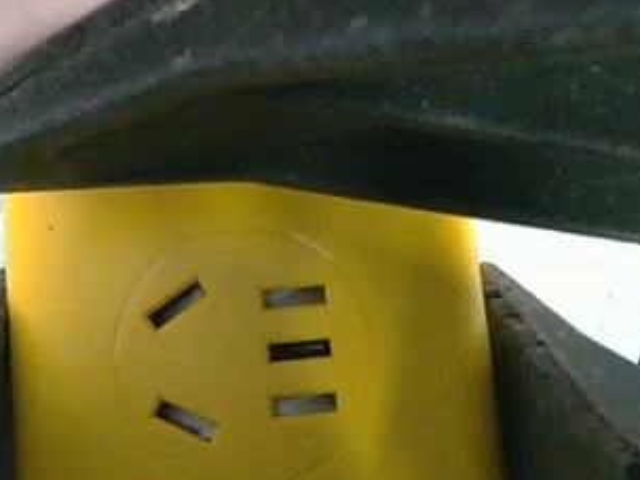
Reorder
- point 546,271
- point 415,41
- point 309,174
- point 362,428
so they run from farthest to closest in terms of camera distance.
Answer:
point 546,271
point 362,428
point 309,174
point 415,41

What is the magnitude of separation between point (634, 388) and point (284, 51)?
0.058m

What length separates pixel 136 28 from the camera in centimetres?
6.5

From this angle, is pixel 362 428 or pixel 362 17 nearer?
pixel 362 17

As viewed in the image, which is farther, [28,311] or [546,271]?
[546,271]

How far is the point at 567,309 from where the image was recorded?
357mm

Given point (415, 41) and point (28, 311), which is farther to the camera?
point (28, 311)

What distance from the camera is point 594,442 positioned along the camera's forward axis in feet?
0.286

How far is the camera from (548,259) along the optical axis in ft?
1.143

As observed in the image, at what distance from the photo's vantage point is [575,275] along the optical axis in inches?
14.03

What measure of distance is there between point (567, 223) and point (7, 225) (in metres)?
0.067

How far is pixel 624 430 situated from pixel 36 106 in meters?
0.058

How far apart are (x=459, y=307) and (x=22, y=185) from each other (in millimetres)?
54

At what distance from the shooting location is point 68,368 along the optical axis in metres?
0.110

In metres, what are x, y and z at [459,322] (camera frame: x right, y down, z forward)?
(0.017, 0.010, 0.112)

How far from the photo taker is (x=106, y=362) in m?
0.110

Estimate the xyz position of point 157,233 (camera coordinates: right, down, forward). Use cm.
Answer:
(-2.0, -0.1, 11.1)

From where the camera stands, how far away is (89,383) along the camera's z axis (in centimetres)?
10.9

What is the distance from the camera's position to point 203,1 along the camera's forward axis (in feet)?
0.199

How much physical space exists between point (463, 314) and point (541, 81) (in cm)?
4.8

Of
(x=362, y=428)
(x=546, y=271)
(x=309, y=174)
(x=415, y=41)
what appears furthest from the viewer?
(x=546, y=271)

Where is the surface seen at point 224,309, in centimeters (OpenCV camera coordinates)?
(-1.1, 0.8, 11.0)

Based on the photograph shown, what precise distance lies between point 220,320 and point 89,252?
0.018 metres
